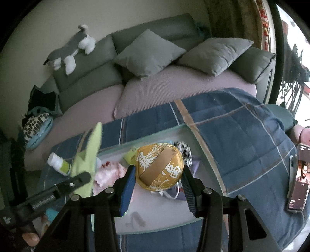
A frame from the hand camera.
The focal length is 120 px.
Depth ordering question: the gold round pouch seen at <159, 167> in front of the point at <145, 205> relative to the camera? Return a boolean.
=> True
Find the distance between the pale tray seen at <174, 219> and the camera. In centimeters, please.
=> 19.2 cm.
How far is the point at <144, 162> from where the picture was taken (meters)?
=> 0.113 m.
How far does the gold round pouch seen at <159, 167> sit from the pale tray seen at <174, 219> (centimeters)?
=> 16.0 cm.
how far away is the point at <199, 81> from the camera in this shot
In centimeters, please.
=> 49.8 cm.
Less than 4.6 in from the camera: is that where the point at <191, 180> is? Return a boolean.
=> True
